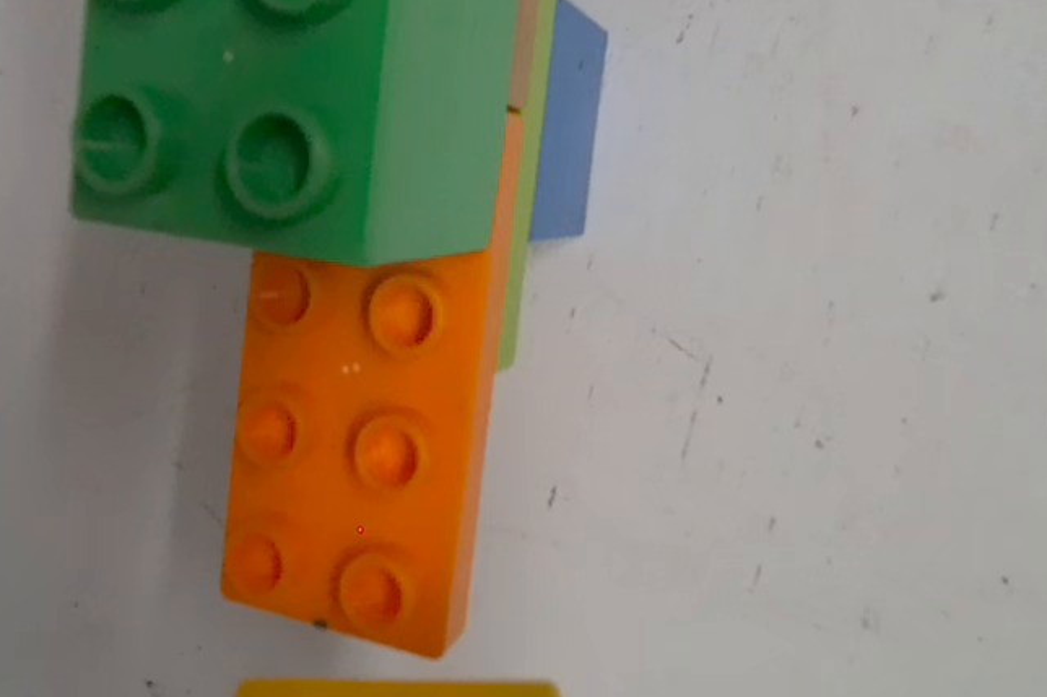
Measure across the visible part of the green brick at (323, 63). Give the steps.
True size ≈ 3.8 cm
Endpoints: (84, 44), (492, 78)
Size in pixels = sqrt((492 - 84)^2 + (78 - 44)^2) = 409 px
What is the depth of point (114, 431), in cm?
21.8
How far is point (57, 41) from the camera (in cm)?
21.9
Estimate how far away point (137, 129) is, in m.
0.10
